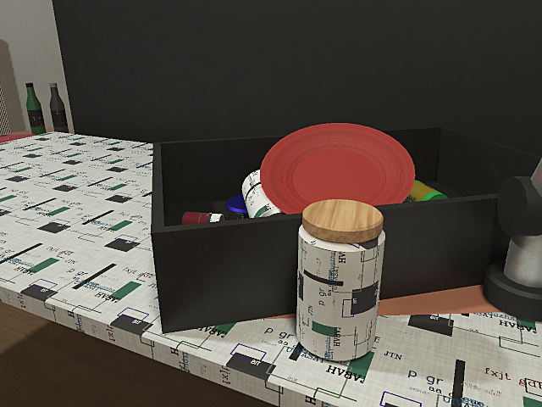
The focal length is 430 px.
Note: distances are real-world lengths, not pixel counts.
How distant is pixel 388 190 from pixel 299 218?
18.6cm

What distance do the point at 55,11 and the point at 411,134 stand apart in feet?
3.995

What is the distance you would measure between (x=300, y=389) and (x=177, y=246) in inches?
7.08

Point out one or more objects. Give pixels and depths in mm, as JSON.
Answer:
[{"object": "plate", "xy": [336, 167], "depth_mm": 638}, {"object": "jar", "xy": [339, 278], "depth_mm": 386}]

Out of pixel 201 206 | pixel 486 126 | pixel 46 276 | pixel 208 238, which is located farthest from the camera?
pixel 486 126

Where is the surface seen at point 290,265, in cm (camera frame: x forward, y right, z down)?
(47.5, 2.1, 6.9)

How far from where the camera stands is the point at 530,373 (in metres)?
0.410

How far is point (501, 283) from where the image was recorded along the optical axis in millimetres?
495

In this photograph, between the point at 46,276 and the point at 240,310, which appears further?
the point at 46,276

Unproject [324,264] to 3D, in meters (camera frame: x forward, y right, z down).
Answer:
(0.386, 0.048, 0.055)

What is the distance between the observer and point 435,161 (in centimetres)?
93.0

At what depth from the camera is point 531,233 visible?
462mm

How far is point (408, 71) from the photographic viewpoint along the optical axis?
3.291ft

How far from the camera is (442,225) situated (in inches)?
19.95

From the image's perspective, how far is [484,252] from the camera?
537 mm

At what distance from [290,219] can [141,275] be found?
0.244 meters

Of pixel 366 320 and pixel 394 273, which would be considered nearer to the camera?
pixel 366 320

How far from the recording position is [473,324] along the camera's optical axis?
1.574ft
